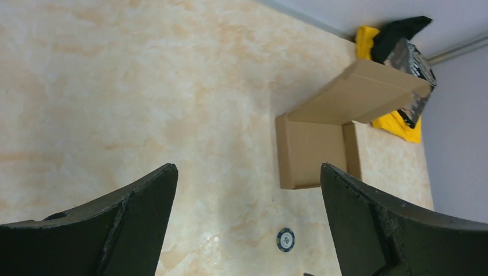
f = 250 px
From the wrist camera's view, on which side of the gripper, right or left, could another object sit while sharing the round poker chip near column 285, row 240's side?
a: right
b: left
a
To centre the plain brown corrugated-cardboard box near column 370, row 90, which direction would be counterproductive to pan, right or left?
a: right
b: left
b
